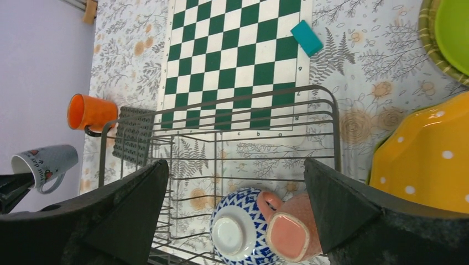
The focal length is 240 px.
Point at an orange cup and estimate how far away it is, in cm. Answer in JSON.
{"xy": [93, 111], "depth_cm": 56.6}
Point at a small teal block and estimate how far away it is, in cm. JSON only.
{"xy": [308, 41], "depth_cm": 34.1}
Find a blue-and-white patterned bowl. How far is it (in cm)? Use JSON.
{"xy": [238, 223], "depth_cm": 30.0}
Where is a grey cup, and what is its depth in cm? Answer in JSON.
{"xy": [47, 161], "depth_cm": 44.8}
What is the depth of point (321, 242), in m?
0.121
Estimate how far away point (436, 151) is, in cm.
23.3
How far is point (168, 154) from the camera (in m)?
0.498
